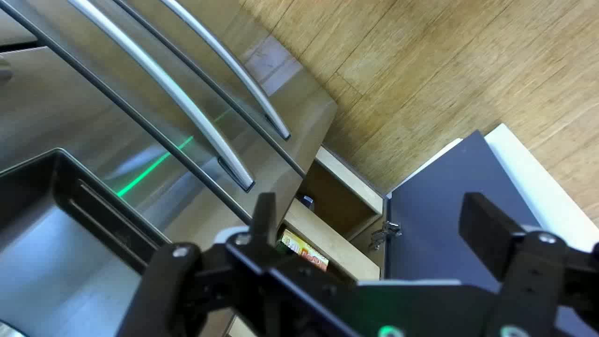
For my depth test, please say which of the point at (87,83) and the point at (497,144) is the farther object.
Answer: point at (497,144)
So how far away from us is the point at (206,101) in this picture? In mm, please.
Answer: 691
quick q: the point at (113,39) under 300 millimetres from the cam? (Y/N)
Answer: N
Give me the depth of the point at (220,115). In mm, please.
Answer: 690
